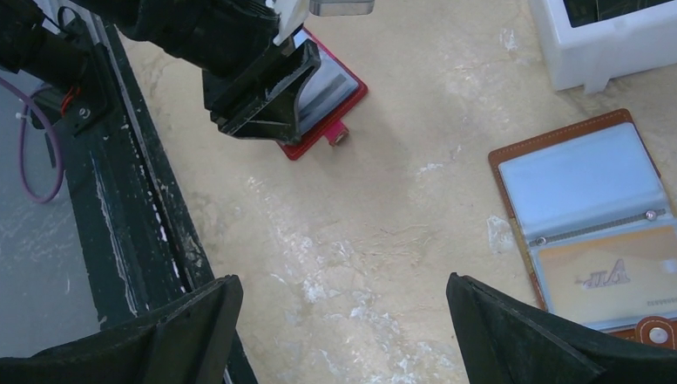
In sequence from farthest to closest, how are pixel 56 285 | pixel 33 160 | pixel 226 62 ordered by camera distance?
pixel 33 160
pixel 56 285
pixel 226 62

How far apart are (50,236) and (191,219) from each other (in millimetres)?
214

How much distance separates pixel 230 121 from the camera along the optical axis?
0.294 metres

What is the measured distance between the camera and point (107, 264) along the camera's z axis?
431 millimetres

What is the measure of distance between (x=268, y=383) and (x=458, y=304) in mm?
265

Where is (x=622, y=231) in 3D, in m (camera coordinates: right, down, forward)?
(0.197, 0.027, 0.254)

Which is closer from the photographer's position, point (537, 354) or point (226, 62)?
point (537, 354)

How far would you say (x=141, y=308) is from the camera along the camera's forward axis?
398 mm

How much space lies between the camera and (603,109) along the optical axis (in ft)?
0.943

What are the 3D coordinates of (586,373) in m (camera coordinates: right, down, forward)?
(0.041, 0.030, 0.060)

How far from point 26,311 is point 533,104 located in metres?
0.600

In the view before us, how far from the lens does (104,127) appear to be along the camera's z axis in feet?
1.648

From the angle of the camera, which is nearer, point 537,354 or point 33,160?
point 537,354

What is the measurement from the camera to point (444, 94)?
0.341m

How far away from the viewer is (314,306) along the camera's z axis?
1.095 ft

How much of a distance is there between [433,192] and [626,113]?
15.4 centimetres

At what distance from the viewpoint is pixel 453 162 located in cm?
32.1
